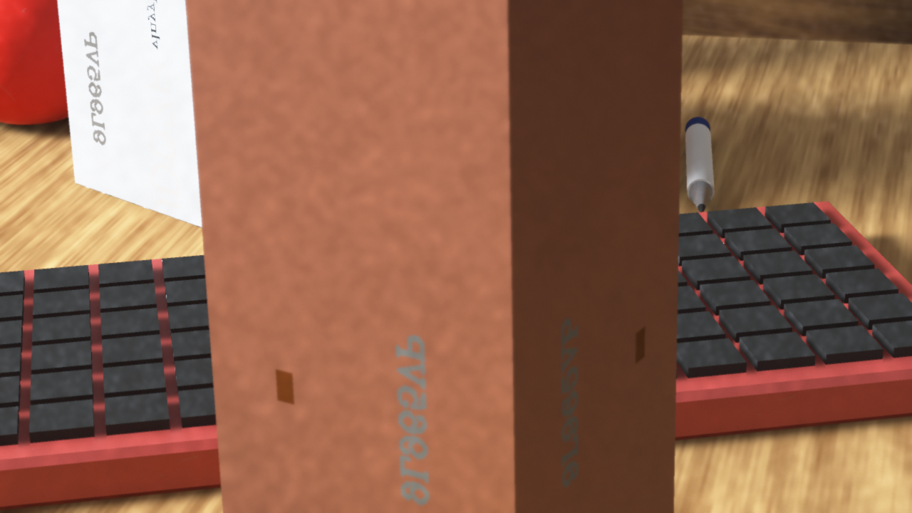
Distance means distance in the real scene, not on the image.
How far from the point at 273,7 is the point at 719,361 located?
0.720 feet

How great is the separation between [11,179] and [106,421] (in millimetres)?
245

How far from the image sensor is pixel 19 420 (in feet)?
1.753

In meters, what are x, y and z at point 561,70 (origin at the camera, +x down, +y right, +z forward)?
(-0.033, 0.019, 0.365)

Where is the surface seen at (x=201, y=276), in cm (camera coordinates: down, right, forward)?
(0.6, -7.6, 61.6)

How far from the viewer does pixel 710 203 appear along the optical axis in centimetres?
71.0

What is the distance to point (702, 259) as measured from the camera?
2.025ft

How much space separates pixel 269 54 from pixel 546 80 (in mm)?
52

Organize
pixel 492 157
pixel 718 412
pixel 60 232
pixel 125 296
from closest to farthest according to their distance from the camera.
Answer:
pixel 492 157 → pixel 718 412 → pixel 125 296 → pixel 60 232

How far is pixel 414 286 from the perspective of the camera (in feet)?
1.229

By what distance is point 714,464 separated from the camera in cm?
53.3

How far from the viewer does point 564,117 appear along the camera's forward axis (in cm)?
36.9

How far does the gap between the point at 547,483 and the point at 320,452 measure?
0.148ft

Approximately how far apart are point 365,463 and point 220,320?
4.0cm

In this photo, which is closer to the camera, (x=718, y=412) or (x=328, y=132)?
(x=328, y=132)

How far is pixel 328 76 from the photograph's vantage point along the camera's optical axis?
0.369 m

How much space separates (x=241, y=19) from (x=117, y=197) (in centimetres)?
36.1

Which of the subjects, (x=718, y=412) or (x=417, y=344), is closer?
(x=417, y=344)

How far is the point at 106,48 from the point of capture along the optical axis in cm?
70.6

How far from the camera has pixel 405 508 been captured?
39.4 cm

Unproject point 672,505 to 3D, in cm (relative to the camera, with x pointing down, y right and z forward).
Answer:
(5.3, 4.6, 44.3)

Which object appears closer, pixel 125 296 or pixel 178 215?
pixel 125 296

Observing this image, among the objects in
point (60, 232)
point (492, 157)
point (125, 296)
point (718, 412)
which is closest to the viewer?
point (492, 157)
